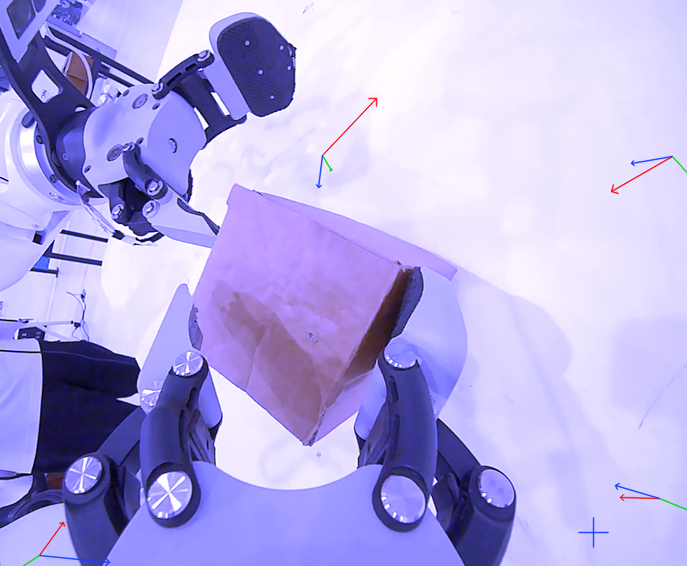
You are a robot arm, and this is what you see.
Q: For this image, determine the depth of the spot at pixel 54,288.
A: about 124.2 inches
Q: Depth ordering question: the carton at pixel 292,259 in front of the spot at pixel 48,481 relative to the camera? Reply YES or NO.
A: YES
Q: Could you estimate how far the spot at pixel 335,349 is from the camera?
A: about 4.2 inches
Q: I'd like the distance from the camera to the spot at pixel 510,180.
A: about 6.5 inches
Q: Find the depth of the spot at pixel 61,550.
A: about 10.2 inches
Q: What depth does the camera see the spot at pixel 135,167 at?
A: about 5.8 inches
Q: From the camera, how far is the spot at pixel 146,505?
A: about 2.0 inches
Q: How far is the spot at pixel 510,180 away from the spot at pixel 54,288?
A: about 179.6 inches
